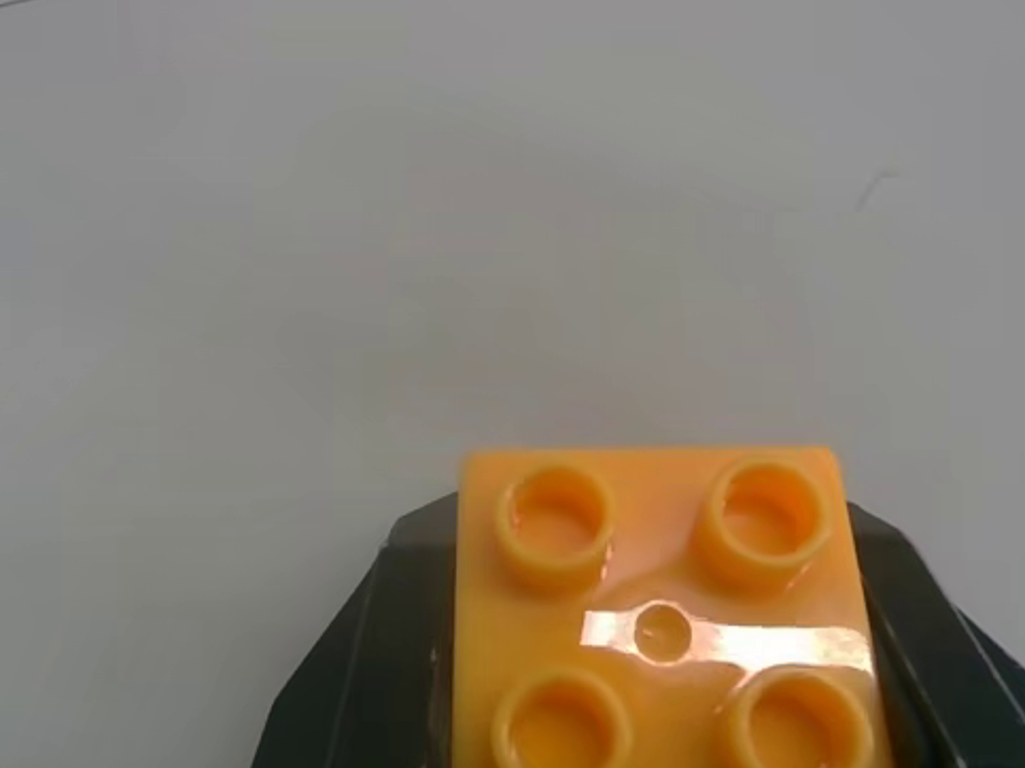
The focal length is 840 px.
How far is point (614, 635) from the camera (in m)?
0.07
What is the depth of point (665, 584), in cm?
7.0
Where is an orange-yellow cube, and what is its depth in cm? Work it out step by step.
Pixel: (673, 652)
Edge pixels: (455, 655), (873, 655)
Size in pixels = 873 - 455 = 418 px
Real size: about 3.4 cm
Depth = focal length * real size / size in pixels = 840 * 3.4 / 418 = 6.8 cm
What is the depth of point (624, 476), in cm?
7.4
